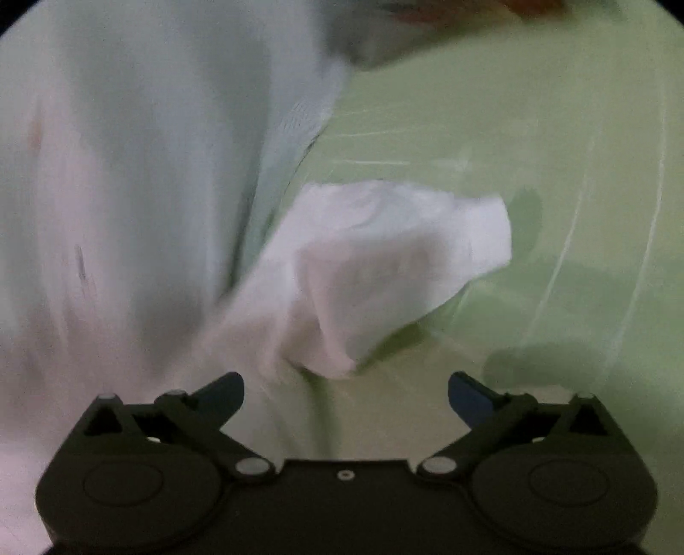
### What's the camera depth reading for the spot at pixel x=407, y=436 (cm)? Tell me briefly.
The distance from the camera to the spot at pixel x=407, y=436 is 17.1 cm.

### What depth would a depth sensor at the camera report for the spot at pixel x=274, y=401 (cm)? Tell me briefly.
In this image, the depth of the spot at pixel x=274, y=401 is roughly 27.8 cm.

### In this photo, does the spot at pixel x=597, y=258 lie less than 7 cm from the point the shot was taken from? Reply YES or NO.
NO

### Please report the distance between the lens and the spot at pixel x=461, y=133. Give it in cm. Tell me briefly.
The range from the camera to the spot at pixel x=461, y=133 is 20.1 cm.

